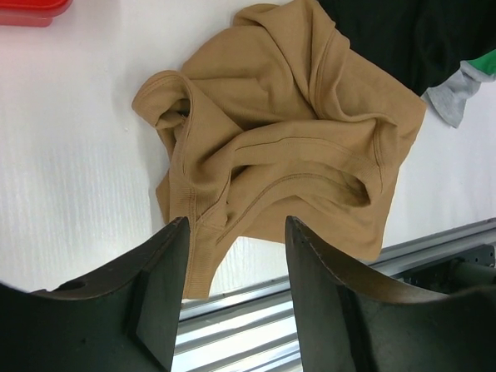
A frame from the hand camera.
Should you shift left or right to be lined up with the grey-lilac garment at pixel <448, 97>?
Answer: Right.
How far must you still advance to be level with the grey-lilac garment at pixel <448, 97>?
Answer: 283 millimeters.
